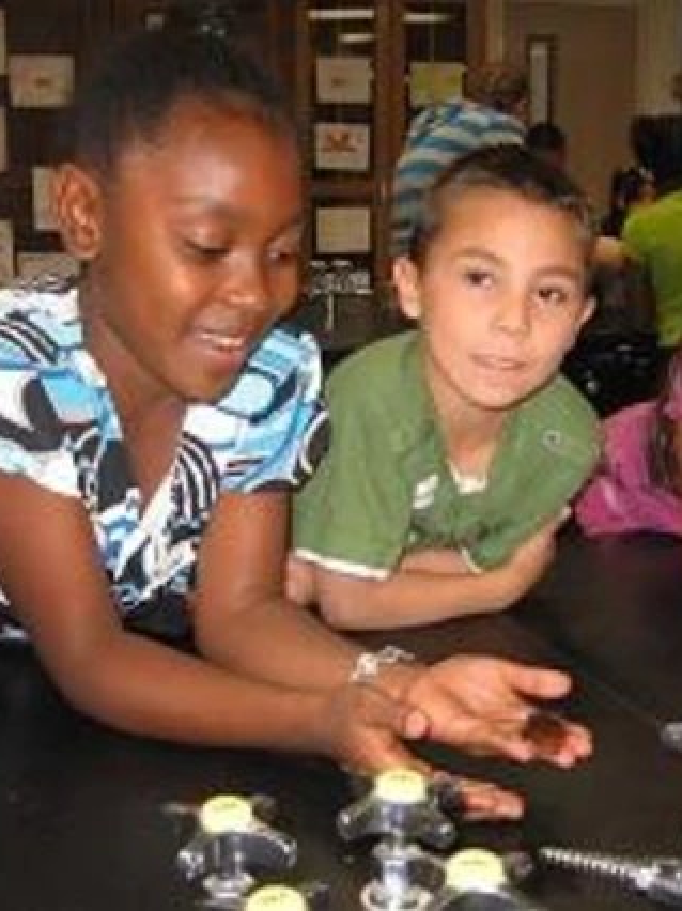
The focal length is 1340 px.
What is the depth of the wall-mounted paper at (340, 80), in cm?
371.7
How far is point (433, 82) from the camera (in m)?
3.80
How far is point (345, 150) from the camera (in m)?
3.79
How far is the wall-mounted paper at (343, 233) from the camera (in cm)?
384.8
